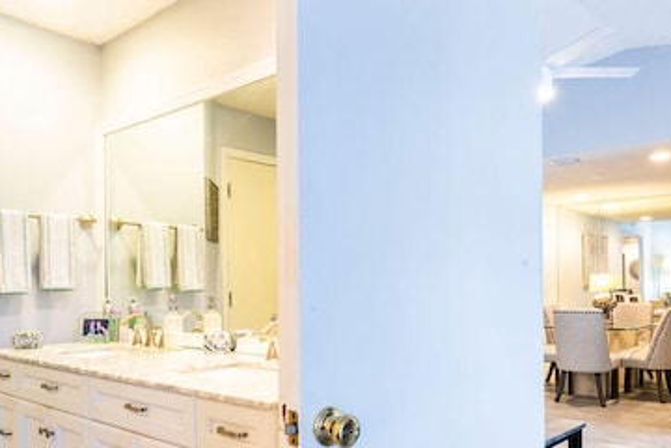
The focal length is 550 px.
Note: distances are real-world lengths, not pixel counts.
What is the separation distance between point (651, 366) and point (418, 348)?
4890 millimetres

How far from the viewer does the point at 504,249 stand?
1.21 m

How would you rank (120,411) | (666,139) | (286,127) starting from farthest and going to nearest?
(666,139) → (120,411) → (286,127)

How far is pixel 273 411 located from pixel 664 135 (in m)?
4.09

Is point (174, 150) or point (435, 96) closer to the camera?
point (435, 96)

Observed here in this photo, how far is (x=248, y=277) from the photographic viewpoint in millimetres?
2392

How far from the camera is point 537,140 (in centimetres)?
135

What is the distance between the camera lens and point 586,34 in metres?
3.69

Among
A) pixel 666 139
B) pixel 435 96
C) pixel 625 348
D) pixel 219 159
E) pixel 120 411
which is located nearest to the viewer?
pixel 435 96

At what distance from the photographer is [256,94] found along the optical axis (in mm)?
2357

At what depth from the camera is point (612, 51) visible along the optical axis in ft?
13.7

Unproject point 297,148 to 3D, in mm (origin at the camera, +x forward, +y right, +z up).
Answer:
(903, -58, 115)

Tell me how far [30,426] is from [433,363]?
1.84 metres

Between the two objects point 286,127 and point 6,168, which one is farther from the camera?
point 6,168

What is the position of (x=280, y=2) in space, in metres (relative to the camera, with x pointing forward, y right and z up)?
(0.97, -0.09, 0.35)

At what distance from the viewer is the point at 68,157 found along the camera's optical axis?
9.95 feet

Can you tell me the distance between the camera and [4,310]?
2725 mm

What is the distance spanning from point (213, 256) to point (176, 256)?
0.99ft

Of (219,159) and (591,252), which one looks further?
(591,252)

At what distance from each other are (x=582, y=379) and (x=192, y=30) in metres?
4.81

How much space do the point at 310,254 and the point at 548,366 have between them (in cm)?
657

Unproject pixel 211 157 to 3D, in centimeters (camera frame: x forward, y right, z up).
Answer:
(258, -55, 28)

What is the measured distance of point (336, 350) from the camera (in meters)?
0.89
